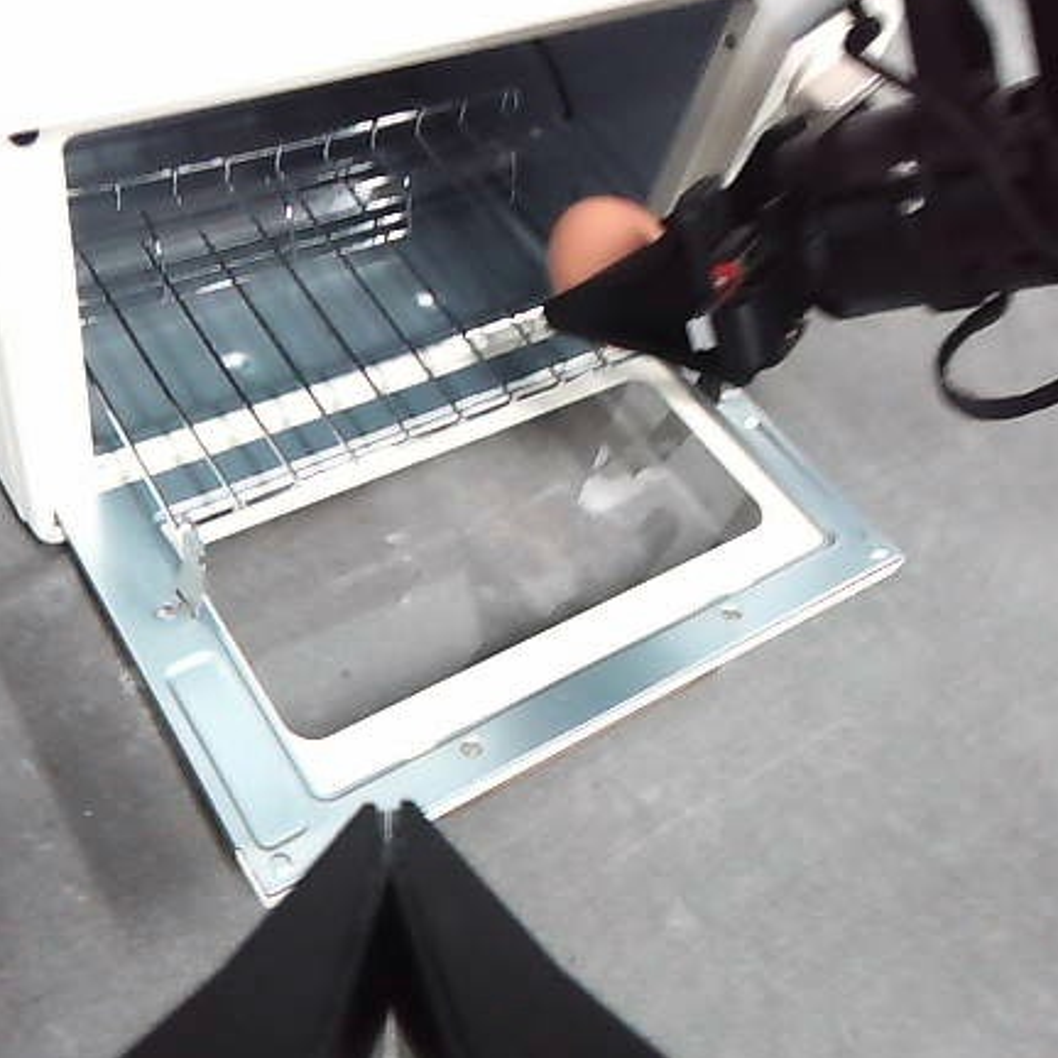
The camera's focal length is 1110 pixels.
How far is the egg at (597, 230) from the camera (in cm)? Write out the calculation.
Physical span ≈ 4.2 cm
Opposite edges: (547, 259), (644, 205)
Apparent span = √((644 - 547)² + (259 - 205)²) = 111 px
Distance = focal length · physical span / apparent span = 1110 · 4.2 / 111 = 42.0 cm
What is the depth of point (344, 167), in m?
0.56
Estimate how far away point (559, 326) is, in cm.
45.2
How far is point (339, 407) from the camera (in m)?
0.45
